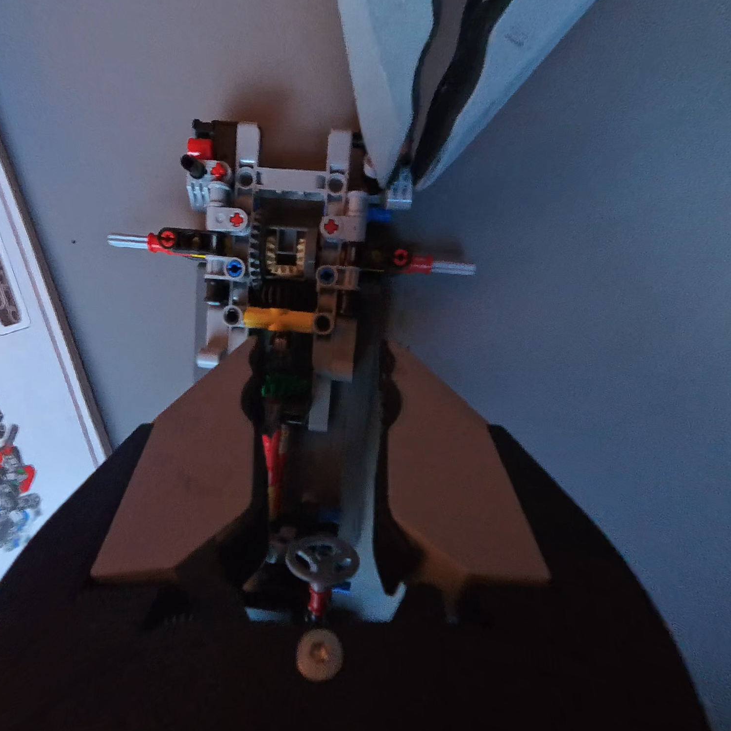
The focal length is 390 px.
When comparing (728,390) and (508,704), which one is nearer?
(508,704)

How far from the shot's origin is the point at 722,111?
15.1cm

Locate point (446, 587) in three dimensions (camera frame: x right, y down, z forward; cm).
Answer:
(1.2, 3.6, 6.5)

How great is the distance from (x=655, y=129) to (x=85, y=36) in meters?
0.216

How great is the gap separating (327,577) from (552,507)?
0.077 m

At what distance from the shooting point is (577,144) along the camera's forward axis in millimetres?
153

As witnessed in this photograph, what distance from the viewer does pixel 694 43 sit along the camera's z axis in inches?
5.88

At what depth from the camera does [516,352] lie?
0.161m

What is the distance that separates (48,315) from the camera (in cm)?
15.8

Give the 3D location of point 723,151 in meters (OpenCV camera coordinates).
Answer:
(0.120, -0.072, 0.153)

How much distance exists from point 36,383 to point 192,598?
162mm

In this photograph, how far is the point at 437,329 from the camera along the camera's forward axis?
0.161 metres

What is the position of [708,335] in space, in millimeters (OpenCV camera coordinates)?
(122, -10, 159)

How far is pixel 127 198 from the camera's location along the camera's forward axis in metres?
0.157

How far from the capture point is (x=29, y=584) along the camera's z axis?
0.054 m

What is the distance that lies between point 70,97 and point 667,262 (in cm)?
23.9

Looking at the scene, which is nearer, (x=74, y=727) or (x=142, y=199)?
(x=74, y=727)

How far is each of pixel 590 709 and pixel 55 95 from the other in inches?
9.41

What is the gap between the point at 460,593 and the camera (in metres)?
0.064

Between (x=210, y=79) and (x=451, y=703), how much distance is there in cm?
19.7
